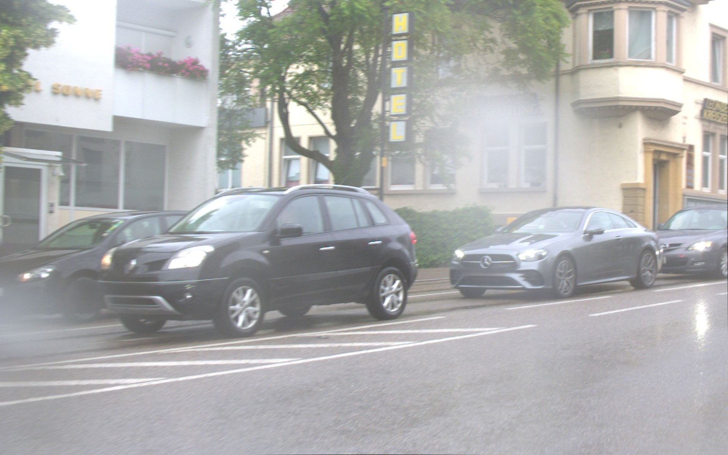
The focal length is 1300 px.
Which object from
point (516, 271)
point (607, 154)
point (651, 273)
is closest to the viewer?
point (516, 271)

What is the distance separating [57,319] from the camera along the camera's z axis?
56.1 ft

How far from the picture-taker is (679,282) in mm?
22565

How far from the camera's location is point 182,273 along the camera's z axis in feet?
45.5

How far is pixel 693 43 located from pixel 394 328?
2695cm

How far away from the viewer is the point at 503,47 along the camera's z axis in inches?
1331

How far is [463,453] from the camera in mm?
7738

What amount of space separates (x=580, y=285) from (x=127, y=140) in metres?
18.3

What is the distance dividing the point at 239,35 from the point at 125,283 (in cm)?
2489

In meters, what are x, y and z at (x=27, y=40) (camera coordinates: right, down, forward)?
(-5.41, -2.93, 21.01)

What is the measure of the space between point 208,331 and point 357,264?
6.88 feet

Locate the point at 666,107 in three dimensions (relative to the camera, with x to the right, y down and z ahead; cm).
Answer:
(898, -339, 3824)

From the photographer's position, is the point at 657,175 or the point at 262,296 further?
the point at 657,175

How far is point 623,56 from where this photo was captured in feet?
126

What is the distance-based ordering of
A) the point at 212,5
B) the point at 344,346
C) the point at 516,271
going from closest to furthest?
the point at 344,346, the point at 516,271, the point at 212,5

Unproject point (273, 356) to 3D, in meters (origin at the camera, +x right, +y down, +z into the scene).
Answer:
(-0.81, 1.23, 11.99)

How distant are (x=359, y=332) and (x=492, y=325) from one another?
5.44ft

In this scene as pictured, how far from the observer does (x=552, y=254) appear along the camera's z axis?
19748 millimetres

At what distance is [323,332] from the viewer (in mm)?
14361

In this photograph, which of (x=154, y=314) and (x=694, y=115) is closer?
(x=154, y=314)

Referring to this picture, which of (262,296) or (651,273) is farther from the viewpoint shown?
(651,273)

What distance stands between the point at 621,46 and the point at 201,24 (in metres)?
18.4

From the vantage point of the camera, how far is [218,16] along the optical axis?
33.0 m
